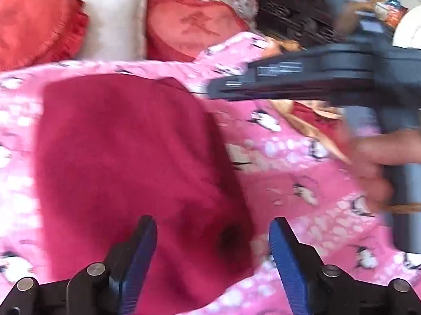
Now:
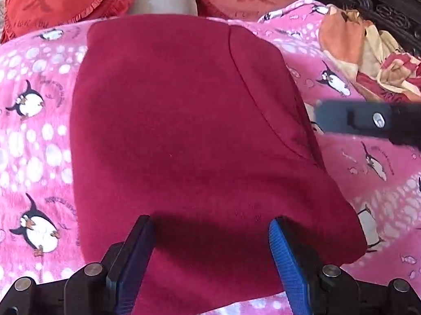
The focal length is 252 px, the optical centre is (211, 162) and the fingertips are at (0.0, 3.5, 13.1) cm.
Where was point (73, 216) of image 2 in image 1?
[43, 255]
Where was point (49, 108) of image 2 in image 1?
[13, 160]
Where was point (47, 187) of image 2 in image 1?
[18, 231]
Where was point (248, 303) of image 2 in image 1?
out of view
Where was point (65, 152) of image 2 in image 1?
[30, 200]
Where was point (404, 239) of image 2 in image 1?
[332, 257]
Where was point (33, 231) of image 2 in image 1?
[9, 269]
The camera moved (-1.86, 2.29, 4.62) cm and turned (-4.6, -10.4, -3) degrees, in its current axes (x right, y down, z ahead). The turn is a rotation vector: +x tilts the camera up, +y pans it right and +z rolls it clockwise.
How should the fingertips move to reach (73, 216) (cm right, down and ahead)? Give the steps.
Match in image 1: (43, 255)
Lens distortion: too large to triangulate
Estimated depth ≈ 19.1 cm
Right of the camera ≈ -12.0 cm
Down from the camera ≈ 4.7 cm
Offset = (right, down, depth) − fingertips = (-12.0, 4.7, 19.1) − (0.0, 3.5, 13.1) = (-12.0, 1.2, 6.0) cm
Is that point where the fingertips would close? no
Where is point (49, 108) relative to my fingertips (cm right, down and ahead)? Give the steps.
Match in image 1: (13, 160)
Lens distortion: too large to triangulate
Estimated depth ≈ 21.4 cm
Right of the camera ≈ -16.5 cm
Down from the camera ≈ -5.5 cm
Offset = (right, down, depth) − fingertips = (-16.5, -5.5, 21.4) − (0.0, 3.5, 13.1) = (-16.5, -9.0, 8.3) cm
Is that point where the fingertips would close? no
